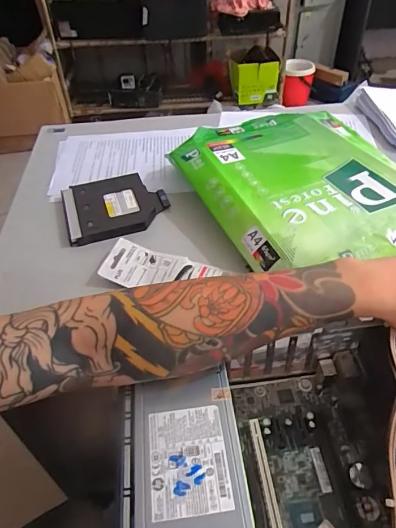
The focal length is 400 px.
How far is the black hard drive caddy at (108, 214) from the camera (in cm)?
62.2
